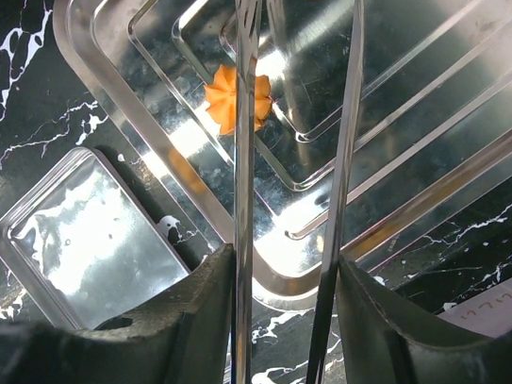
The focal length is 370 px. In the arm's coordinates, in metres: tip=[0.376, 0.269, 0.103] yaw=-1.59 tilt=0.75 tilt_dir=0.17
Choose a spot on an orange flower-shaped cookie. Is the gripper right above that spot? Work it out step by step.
Orange flower-shaped cookie: at (221, 93)
Spot straight below the gripper: (311, 224)
Offset right in the picture ≈ -0.053 m
Offset up in the picture ≈ 0.081 m
Picture right, in the arm's axes = (cos(yaw), sin(yaw)) = (cos(-1.59), sin(-1.59)) = (-0.019, -1.000)
Picture up, in the arm's axes = (-sin(yaw), cos(yaw)) = (1.000, -0.019)
Move = offset right · picture right + offset up · picture up = -0.053 · (-0.019, -1.000) + 0.081 · (1.000, -0.019) = (0.082, 0.051) m
Target = tip + move = (0.376, 0.269) + (0.082, 0.051) = (0.458, 0.320) m
Length of the move = √(0.082² + 0.051²) = 0.097 m
Lined up (within 0.02 m)? 0.097 ≥ 0.02, so no
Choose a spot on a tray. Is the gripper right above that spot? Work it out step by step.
Tray: at (77, 240)
Spot straight below the gripper: (311, 224)
Offset right in the picture ≈ -0.175 m
Offset up in the picture ≈ -0.016 m
Picture right, in the arm's axes = (cos(yaw), sin(yaw)) = (cos(-1.59), sin(-1.59)) = (-0.019, -1.000)
Picture up, in the arm's axes = (-sin(yaw), cos(yaw)) = (1.000, -0.019)
Move = offset right · picture right + offset up · picture up = -0.175 · (-0.019, -1.000) + (-0.016) · (1.000, -0.019) = (-0.013, 0.175) m
Target = tip + move = (0.376, 0.269) + (-0.013, 0.175) = (0.363, 0.444) m
Length of the move = √((-0.013)² + 0.175²) = 0.175 m
Lined up (within 0.02 m)? 0.175 ≥ 0.02, so no
